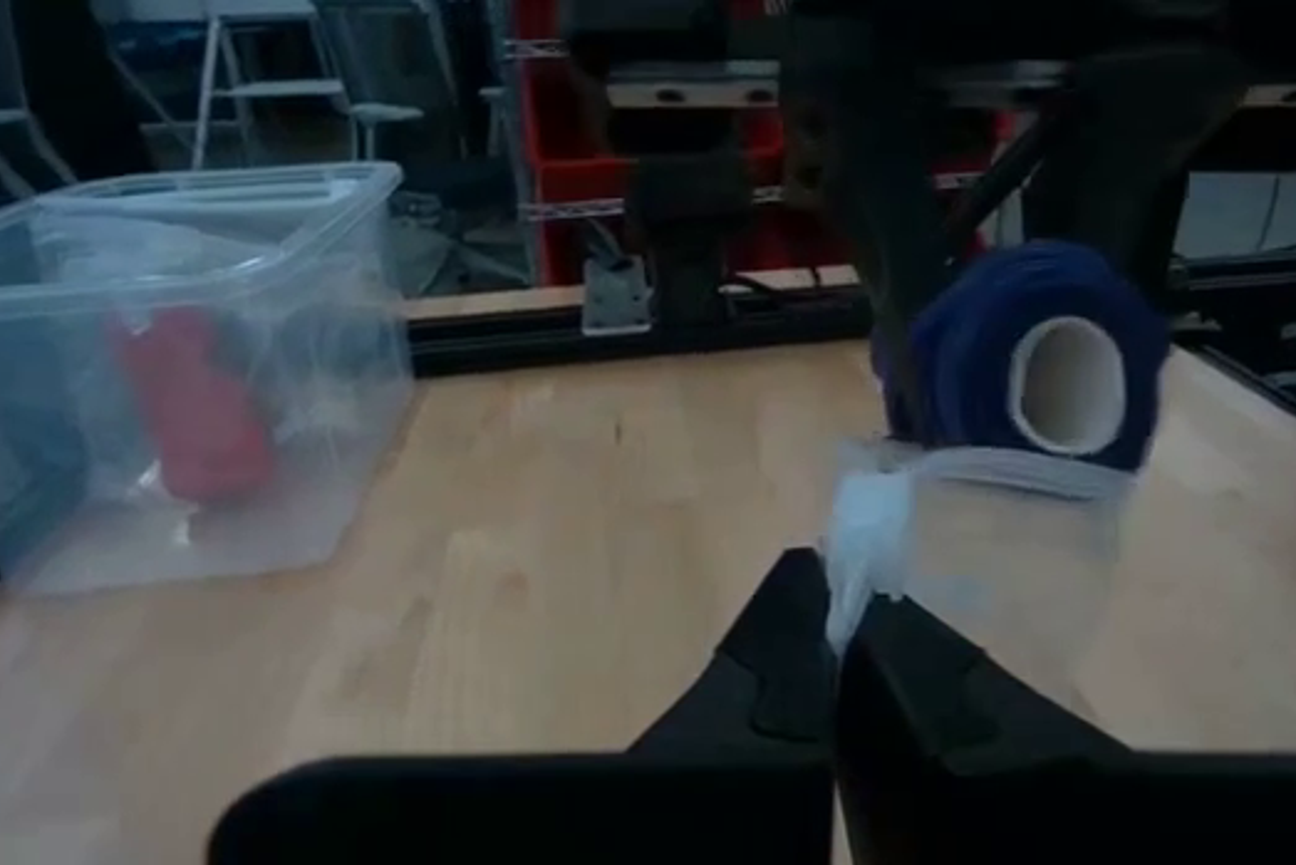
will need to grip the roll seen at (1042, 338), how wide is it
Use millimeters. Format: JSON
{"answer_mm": 40}

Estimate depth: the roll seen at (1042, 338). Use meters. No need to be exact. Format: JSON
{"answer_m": 0.13}

